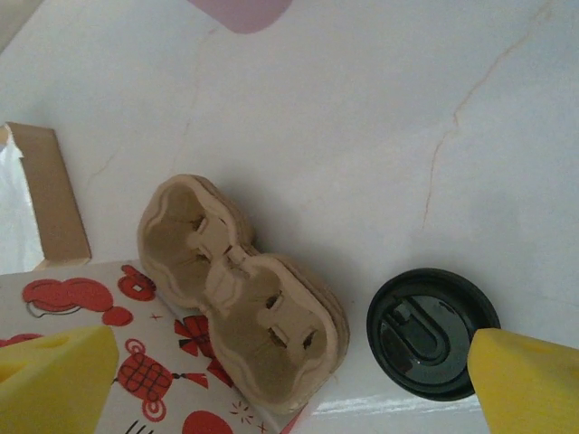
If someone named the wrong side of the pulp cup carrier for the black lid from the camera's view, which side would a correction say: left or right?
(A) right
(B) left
(A) right
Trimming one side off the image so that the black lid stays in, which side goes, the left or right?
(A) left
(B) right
(A) left
